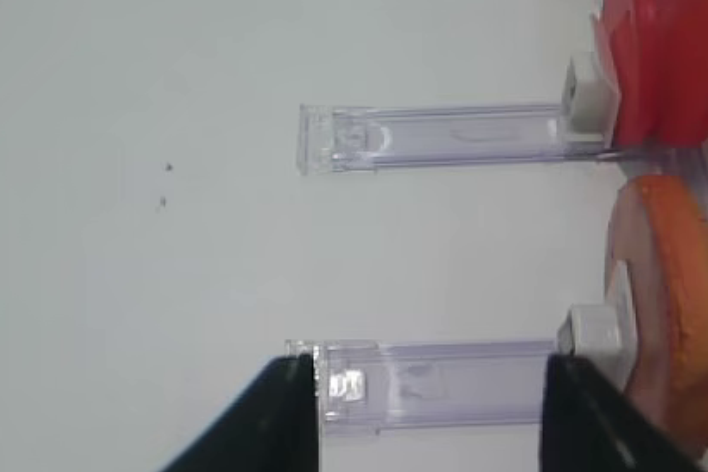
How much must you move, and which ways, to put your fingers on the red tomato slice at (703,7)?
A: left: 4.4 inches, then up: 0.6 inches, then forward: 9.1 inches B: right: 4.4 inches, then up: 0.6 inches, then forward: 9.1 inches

B

